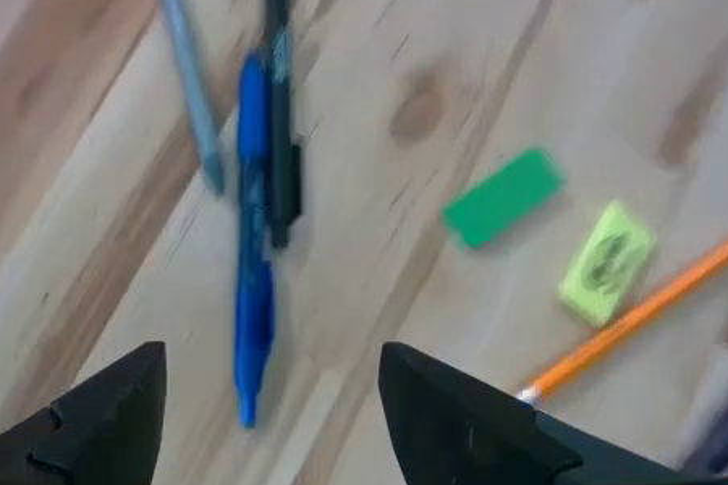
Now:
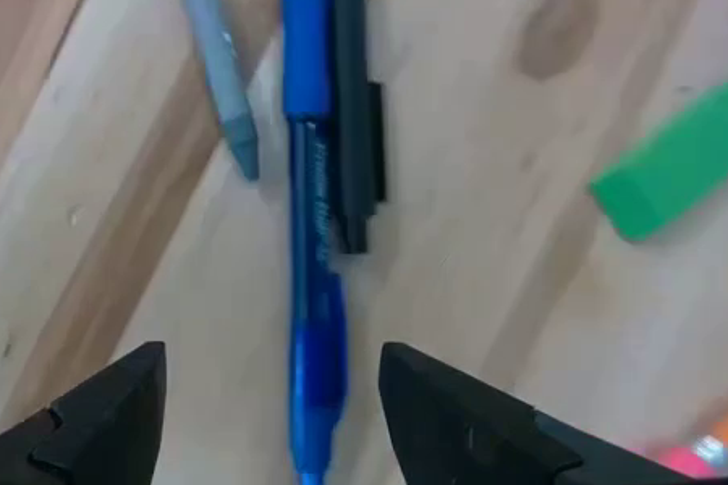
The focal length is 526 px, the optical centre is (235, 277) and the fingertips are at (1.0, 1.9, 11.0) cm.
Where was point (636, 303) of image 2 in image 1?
[474, 292]
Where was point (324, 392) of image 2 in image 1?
[257, 335]
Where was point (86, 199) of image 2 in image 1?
[105, 205]
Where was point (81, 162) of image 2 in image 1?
[105, 179]
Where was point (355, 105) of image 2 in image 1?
[282, 151]
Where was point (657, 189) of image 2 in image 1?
[486, 216]
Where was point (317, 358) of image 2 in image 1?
[253, 313]
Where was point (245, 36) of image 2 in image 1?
[219, 101]
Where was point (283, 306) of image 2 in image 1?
[232, 280]
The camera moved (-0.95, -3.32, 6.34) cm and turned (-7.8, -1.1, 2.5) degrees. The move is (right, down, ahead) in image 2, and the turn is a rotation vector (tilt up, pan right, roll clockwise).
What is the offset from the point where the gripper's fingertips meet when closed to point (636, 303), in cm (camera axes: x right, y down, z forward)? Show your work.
Match in image 1: (474, 292)
Lens distortion: small
Corrected for the turn = (474, 292) rotated by (7.8, 1.1, -2.5) degrees = (487, 209)
Parallax in x = 487 - 636 = -149 px
Pixels from centre = 487 - 235 = 252 px
Depth = (focal length · move right - pixels from centre · move ahead) / parallax = (526 · (-0.95) - 252 · 6.34) / (-149) = (-499.7 - 1597.68) / (-149) = -2097.38 / (-149) = 14.1 cm
Right of the camera ≈ 10.9 cm
Down from the camera ≈ 0.7 cm
From the fingertips = (right, down, depth) - fingertips = (10.9, 0.7, 14.1) - (1.0, 1.9, 11.0) = (9.9, -1.2, 3.1) cm
Between the fingers? no
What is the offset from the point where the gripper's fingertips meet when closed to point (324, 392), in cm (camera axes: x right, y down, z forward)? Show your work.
Match in image 1: (257, 335)
Lens distortion: small
Corrected for the turn = (257, 335) rotated by (7.8, 1.1, -2.5) degrees = (268, 262)
Parallax in y = 262 - 392 = -130 px
Pixels from centre = 262 - 277 = -15 px
Depth = (focal length · move down - pixels from centre · move ahead) / parallax = (526 · (-3.32) - (-15) · 6.34) / (-130) = (-1746.32 - (-95.1)) / (-130) = -1651.22 / (-130) = 12.7 cm
Right of the camera = (x - centre x) · depth / focal length = (324 - 235) · 12.7 / 526 = 2.1 cm
Down from the camera = (y - centre y) · depth / focal length = (392 - 277) · 12.7 / 526 = 2.8 cm
From the fingertips = (right, down, depth) - fingertips = (2.1, 2.8, 12.7) - (1.0, 1.9, 11.0) = (1.1, 0.9, 1.7) cm
Between the fingers? maybe
